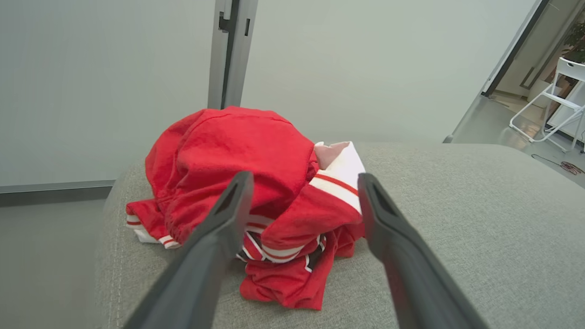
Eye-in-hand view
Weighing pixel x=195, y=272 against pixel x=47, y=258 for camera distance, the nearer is pixel x=195, y=272.
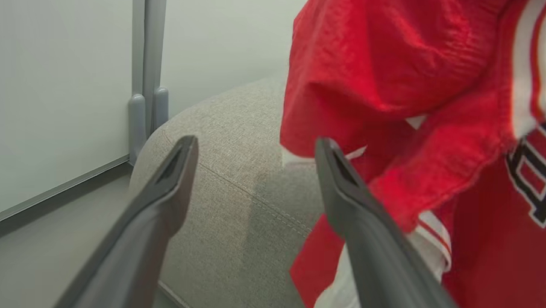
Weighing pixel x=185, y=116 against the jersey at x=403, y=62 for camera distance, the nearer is the jersey at x=403, y=62.
